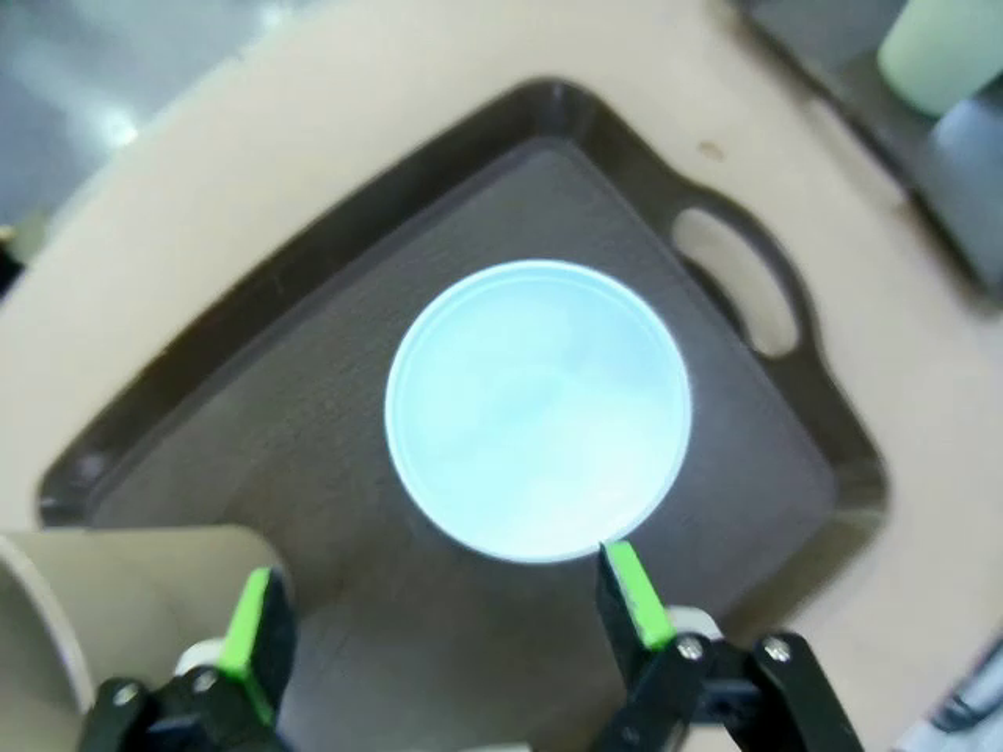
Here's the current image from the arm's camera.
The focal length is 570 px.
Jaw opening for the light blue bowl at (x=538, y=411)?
11.4 centimetres
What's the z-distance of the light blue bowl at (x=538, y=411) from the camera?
21.0 centimetres
